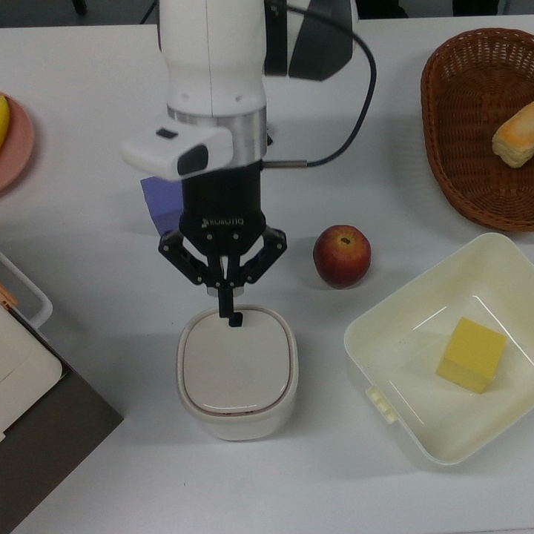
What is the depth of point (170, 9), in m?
0.522
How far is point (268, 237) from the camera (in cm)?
66.2
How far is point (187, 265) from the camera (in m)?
0.661
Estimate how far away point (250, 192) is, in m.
0.614
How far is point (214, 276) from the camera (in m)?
0.671
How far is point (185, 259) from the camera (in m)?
0.658
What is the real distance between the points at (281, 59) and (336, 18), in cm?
6.3
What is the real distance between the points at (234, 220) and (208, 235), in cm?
3.8
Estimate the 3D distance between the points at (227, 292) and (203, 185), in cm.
13.4
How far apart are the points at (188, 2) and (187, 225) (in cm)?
21.1
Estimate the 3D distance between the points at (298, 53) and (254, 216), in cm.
15.8
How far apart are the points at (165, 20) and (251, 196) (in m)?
0.168
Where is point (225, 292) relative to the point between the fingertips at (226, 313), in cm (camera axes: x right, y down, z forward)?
0.1, -2.3, -1.5
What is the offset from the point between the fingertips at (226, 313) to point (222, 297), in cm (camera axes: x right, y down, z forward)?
0.0, -1.8, -2.4
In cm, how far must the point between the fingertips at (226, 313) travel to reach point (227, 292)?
3.5
